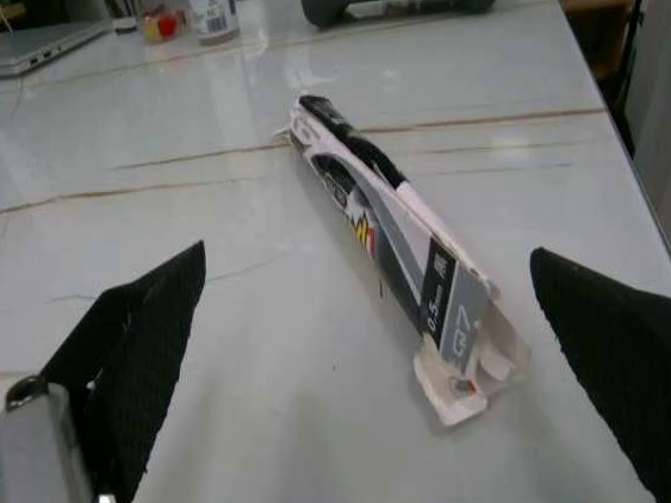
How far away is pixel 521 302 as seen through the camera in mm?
156

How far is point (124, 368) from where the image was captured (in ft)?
0.256

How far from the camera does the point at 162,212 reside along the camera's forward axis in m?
0.244

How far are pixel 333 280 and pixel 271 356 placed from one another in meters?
0.041

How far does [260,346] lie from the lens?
161 millimetres

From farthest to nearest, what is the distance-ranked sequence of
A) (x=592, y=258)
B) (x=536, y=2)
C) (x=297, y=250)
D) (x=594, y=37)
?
1. (x=594, y=37)
2. (x=536, y=2)
3. (x=297, y=250)
4. (x=592, y=258)

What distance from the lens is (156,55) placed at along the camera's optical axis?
1.669 ft

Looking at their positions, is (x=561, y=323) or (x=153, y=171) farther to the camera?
(x=153, y=171)

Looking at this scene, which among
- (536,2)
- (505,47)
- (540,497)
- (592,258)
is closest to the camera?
(540,497)

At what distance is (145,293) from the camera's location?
90mm

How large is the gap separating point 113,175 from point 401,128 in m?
0.217

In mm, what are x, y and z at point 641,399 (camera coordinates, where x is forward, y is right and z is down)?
(81, 64, 23)

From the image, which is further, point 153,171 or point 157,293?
point 153,171

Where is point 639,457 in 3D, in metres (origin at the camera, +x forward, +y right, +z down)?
(0.082, 0.065, 0.033)

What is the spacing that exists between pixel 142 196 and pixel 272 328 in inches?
6.02

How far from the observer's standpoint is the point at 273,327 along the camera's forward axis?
6.57 inches

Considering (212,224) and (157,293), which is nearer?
(157,293)

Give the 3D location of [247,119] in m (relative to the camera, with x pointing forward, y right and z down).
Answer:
(0.319, -0.073, -0.082)

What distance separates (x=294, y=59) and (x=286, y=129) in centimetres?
14.4

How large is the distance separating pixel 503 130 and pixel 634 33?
67.55 inches

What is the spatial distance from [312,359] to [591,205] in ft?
0.474

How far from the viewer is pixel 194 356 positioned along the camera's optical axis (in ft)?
0.531

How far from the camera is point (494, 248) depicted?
177 millimetres
